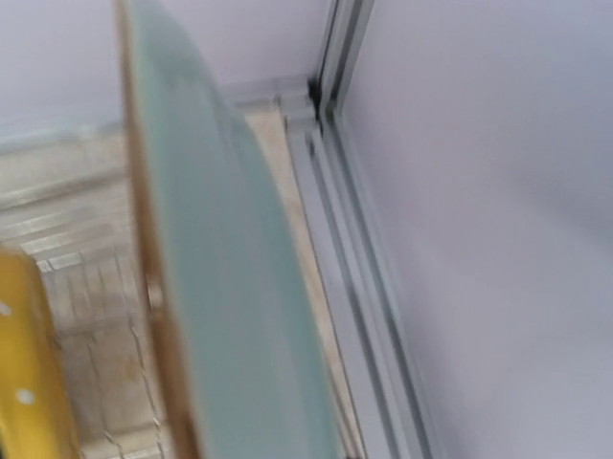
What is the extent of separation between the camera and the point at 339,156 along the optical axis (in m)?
0.512

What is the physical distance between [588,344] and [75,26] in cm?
44.9

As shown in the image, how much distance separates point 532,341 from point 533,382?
0.026 metres

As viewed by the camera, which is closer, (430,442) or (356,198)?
(430,442)

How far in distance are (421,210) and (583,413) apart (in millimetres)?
208

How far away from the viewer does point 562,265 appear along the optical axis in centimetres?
23.8

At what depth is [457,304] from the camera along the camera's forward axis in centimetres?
35.7

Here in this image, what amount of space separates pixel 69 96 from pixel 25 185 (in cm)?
10.3

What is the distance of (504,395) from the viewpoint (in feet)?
1.000

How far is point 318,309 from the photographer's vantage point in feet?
1.435

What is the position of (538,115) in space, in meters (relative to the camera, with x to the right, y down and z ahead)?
(0.125, -0.061, 0.240)

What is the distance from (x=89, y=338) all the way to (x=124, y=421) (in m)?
0.077

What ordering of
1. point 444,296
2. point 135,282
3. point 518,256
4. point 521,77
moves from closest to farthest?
1. point 521,77
2. point 518,256
3. point 444,296
4. point 135,282

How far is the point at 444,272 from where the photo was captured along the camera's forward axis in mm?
370

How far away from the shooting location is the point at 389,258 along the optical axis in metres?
0.480

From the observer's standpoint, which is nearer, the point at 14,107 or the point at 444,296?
the point at 444,296

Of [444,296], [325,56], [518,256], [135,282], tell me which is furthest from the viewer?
[325,56]

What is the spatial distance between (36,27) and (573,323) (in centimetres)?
45.7

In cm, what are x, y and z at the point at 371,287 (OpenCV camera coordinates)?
(6.7, 5.6, 46.9)

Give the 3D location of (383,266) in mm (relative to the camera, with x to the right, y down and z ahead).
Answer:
(82, 37, 484)

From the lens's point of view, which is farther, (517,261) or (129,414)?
(129,414)

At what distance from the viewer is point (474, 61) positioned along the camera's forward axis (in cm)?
28.7

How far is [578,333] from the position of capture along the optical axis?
230 millimetres
